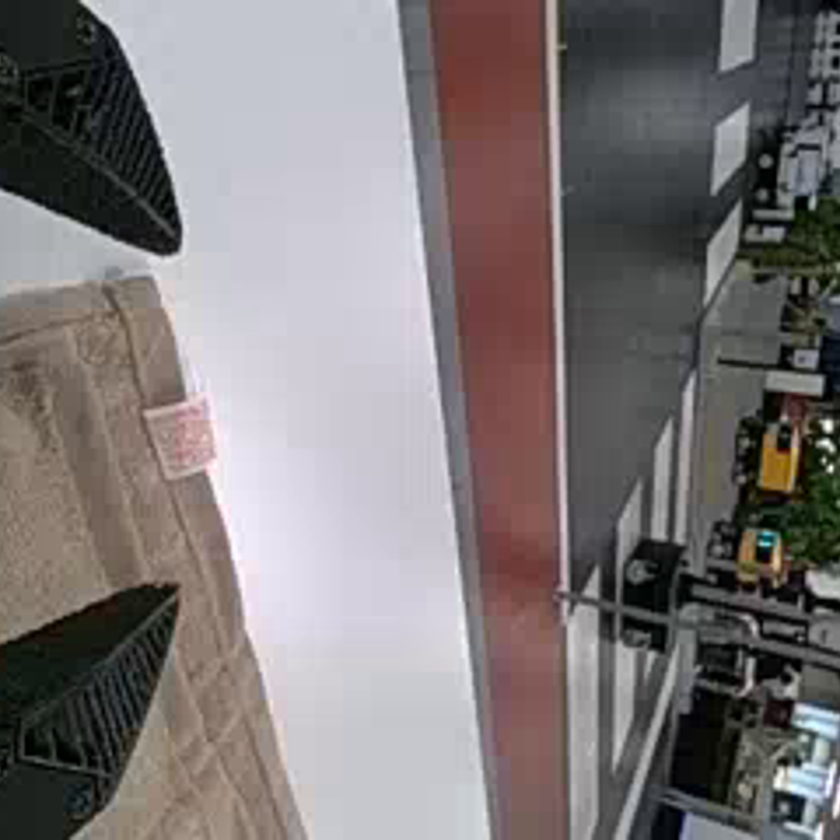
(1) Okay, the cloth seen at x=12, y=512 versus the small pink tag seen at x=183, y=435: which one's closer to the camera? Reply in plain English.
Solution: From the camera's viewpoint, the closer of the cloth seen at x=12, y=512 and the small pink tag seen at x=183, y=435 is the cloth.
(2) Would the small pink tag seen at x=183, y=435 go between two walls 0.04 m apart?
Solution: yes
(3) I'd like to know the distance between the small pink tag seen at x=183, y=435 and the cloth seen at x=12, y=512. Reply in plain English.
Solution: The actual distance between the small pink tag seen at x=183, y=435 and the cloth seen at x=12, y=512 is close to 0.058 m.
